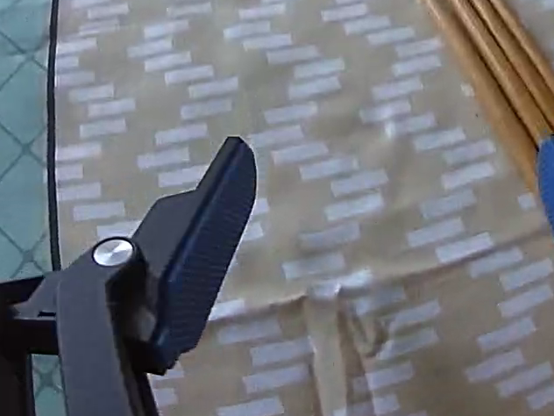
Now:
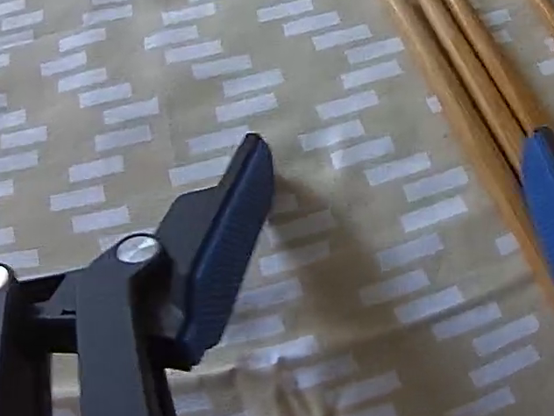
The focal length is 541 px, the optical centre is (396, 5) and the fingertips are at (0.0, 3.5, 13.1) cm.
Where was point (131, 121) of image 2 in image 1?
[213, 96]
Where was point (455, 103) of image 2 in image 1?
[485, 88]
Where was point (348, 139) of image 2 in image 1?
[399, 114]
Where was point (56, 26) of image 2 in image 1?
[141, 17]
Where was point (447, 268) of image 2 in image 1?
[479, 218]
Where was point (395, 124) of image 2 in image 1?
[436, 104]
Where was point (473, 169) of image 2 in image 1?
[500, 141]
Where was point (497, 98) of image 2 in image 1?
[519, 86]
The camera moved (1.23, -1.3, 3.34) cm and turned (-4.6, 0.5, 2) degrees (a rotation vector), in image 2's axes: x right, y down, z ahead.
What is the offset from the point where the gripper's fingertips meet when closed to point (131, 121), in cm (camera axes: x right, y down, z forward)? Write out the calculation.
In image 1: (213, 96)
Lens distortion: too large to triangulate
Depth ≈ 12.7 cm
Right of the camera ≈ -6.9 cm
Down from the camera ≈ 3.0 cm
Offset = (right, down, depth) - fingertips = (-6.9, 3.0, 12.7) - (0.0, 3.5, 13.1) = (-6.9, -0.5, -0.4) cm
Would the fingertips close on that exact spot? no
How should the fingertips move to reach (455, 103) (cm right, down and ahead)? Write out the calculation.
In image 1: (485, 88)
Lens distortion: small
Corrected for the turn = (485, 88) rotated by (4.6, -0.5, -2) degrees = (481, 41)
Disparity in y = 41 - 103 = -62 px
Pixels from centre = 41 - 5 = 36 px
Depth = (focal length · move down - pixels from centre · move ahead) / disparity = (541 · (-1.3) - 36 · 3.34) / (-62) = (-703.3 - 120.24) / (-62) = -823.54 / (-62) = 13.3 cm
Right of the camera = (x - centre x) · depth / focal length = (455 - 396) · 13.3 / 541 = 1.5 cm
Down from the camera = (y - centre y) · depth / focal length = (103 - 5) · 13.3 / 541 = 2.4 cm
Offset = (right, down, depth) - fingertips = (1.5, 2.4, 13.3) - (0.0, 3.5, 13.1) = (1.5, -1.1, 0.2) cm
Would the fingertips close on that exact spot? yes
